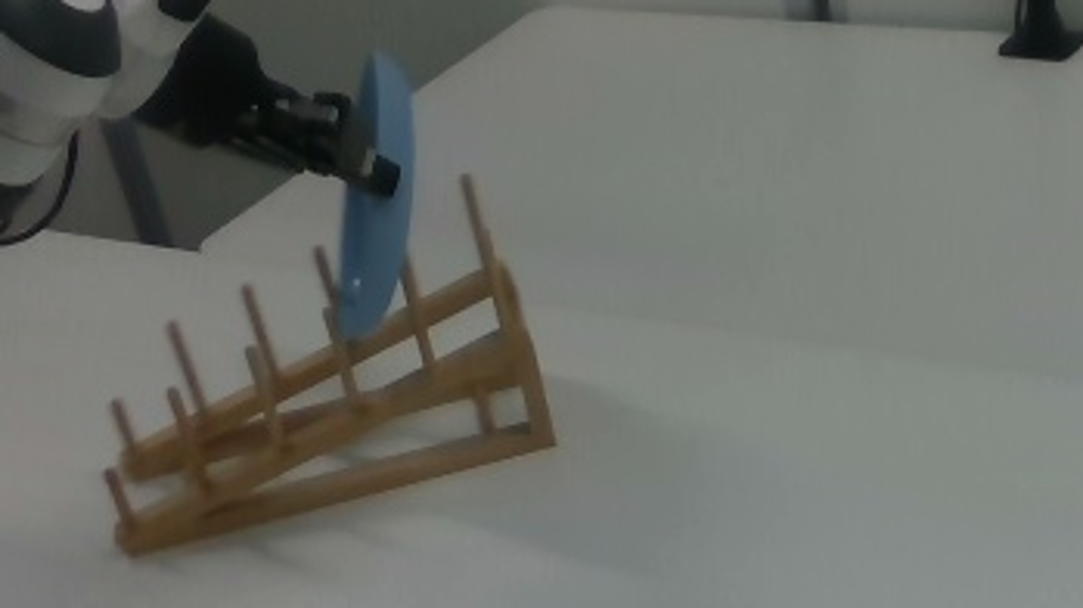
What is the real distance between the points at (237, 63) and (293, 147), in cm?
6.8
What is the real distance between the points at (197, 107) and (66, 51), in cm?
15.8
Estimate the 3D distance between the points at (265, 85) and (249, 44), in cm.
2.6
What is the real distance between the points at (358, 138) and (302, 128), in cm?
3.8
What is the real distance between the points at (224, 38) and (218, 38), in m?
0.005
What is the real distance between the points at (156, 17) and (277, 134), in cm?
11.8
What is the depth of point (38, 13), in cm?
90.4
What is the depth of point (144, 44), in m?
1.025
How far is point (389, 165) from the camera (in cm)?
118.6
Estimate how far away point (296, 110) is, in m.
1.102
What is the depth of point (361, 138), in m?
1.148
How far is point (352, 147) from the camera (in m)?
1.145
